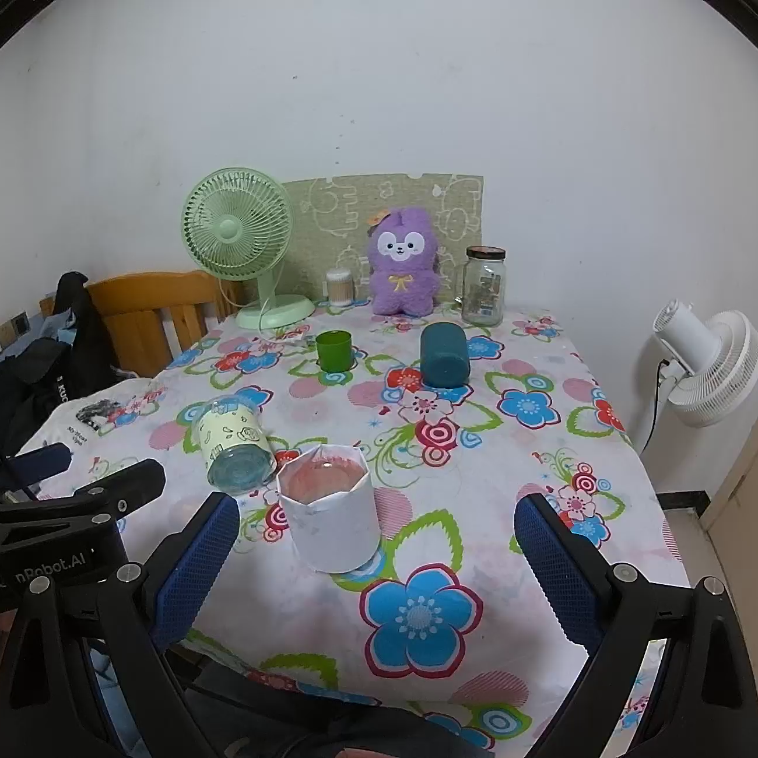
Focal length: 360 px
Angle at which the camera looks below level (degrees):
30°
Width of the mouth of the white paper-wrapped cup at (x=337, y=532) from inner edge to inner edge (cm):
5.2 cm
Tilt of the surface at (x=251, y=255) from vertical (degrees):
21°
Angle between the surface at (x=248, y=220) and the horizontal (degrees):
89°
